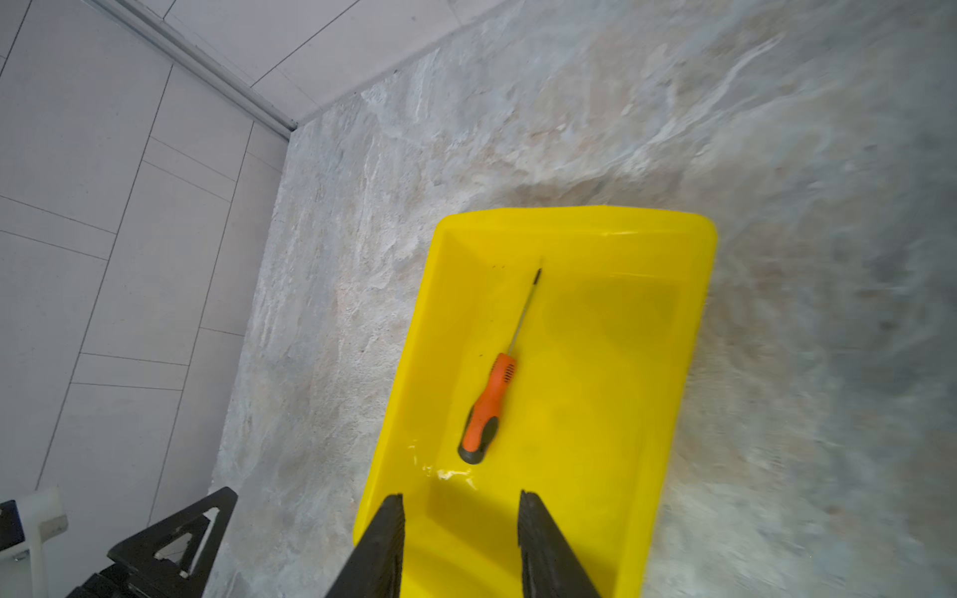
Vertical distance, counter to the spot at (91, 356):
6.5 in
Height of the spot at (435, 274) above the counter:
2.9 in
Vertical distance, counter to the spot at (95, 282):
7.1 in
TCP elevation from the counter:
7.0 in
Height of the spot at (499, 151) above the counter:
0.0 in
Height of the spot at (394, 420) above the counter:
2.8 in
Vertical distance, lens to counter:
10.4 in
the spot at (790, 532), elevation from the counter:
0.0 in
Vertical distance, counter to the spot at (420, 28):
1.1 in
